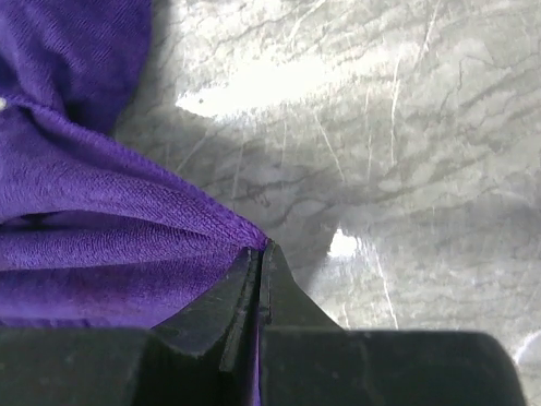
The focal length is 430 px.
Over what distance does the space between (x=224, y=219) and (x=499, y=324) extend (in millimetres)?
131

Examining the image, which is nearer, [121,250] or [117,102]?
[121,250]

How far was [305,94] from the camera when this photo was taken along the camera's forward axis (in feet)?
0.64

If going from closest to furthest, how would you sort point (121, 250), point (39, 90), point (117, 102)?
point (121, 250)
point (39, 90)
point (117, 102)

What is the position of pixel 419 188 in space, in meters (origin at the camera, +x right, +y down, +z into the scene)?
(0.065, -0.006, 0.185)

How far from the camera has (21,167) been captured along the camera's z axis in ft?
0.56

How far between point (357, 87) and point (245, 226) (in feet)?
0.28

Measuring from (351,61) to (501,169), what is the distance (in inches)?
3.01

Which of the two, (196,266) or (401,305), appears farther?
(401,305)

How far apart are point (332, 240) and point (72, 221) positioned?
116 mm

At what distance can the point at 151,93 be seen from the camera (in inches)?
8.80

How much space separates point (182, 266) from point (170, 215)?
29 mm

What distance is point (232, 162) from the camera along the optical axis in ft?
0.71

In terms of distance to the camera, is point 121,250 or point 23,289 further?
point 23,289

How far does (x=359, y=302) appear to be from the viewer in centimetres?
20.7

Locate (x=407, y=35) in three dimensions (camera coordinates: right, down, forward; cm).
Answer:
(5.6, -6.9, 17.4)

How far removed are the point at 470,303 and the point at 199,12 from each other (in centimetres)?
18.4

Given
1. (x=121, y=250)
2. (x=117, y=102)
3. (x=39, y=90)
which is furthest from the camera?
(x=117, y=102)

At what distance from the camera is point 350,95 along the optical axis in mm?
187

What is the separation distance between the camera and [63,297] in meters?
0.19

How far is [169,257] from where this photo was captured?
166 millimetres

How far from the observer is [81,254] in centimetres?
16.6

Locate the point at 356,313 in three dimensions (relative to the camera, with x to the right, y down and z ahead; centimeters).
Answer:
(4.2, 5.4, 20.9)
